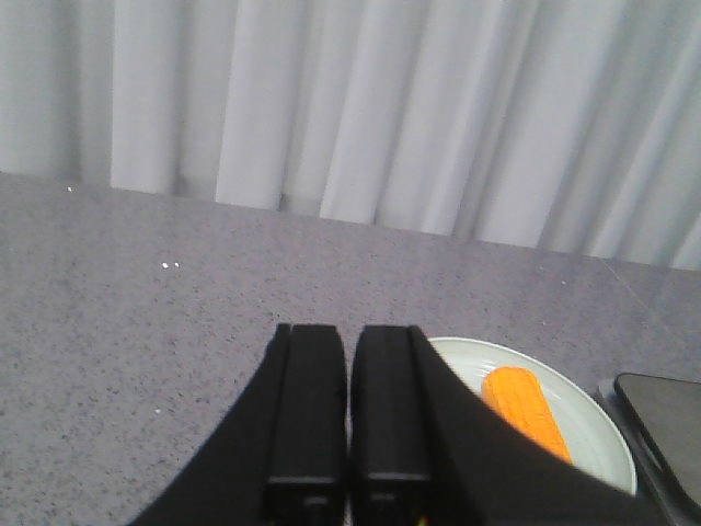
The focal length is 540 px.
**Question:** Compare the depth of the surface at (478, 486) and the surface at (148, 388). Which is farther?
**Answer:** the surface at (148, 388)

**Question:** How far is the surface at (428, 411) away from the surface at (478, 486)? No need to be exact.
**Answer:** 0.02 m

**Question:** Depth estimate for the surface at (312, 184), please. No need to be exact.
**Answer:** 0.76 m

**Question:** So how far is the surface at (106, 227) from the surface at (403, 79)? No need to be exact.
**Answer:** 0.41 m

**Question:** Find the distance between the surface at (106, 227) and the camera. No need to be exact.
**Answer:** 0.63 m

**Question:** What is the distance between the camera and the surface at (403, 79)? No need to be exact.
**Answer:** 0.69 m

